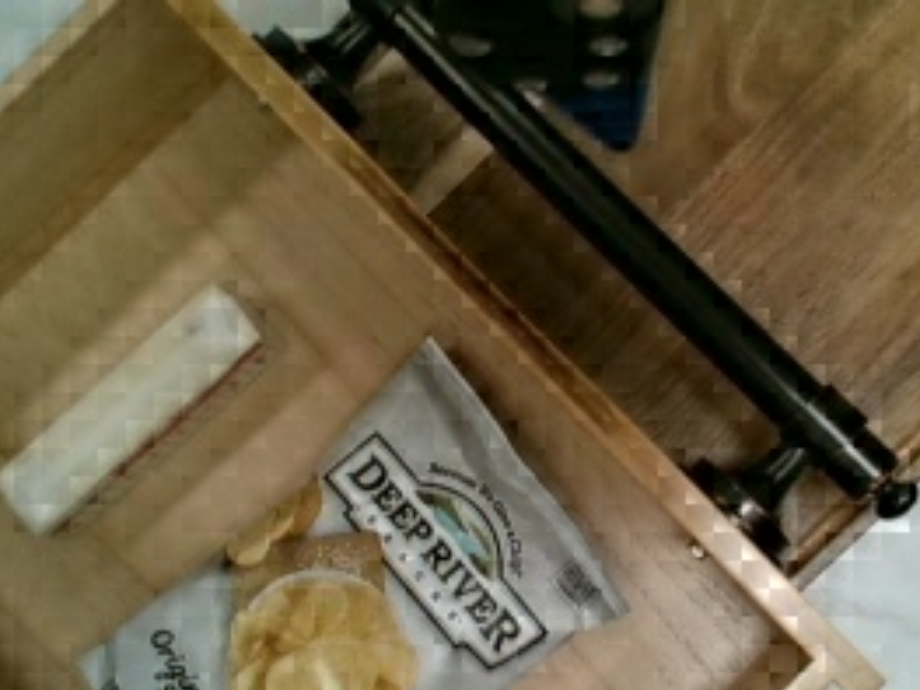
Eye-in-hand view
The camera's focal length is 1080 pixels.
Operator: Which way, right or left, would the small pale block @ (124, 411) travel in the picture if someone kicked it straight at the handle?
Robot: Right
Operator: Once the picture is given a quarter turn to the left, is the handle positioned higher or lower than the small pale block @ (124, 411)?
Robot: Higher
